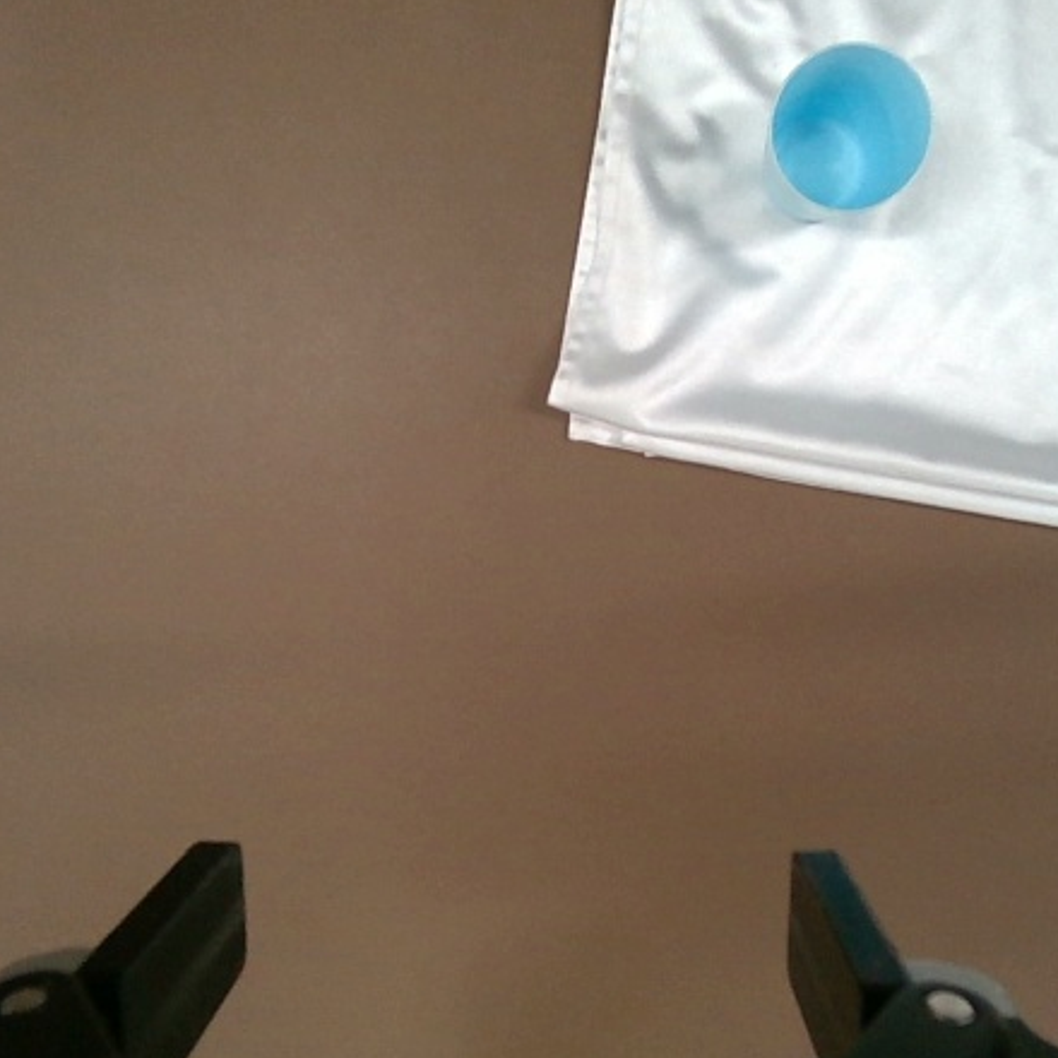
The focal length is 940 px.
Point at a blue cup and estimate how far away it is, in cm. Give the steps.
Location: (850, 131)
Opposite edges: (827, 48), (865, 207)
Size in pixels = sqrt((865 - 827)^2 + (207 - 48)^2) = 163 px
Real size: about 8.5 cm
Depth = focal length * real size / size in pixels = 940 * 8.5 / 163 = 49.0 cm
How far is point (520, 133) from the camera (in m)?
0.518
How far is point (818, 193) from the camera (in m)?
0.516
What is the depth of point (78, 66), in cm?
52.0
